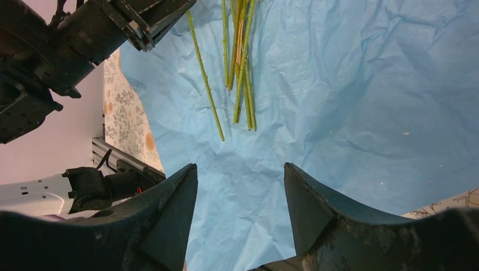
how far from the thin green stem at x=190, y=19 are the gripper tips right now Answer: roughly 12.5 in
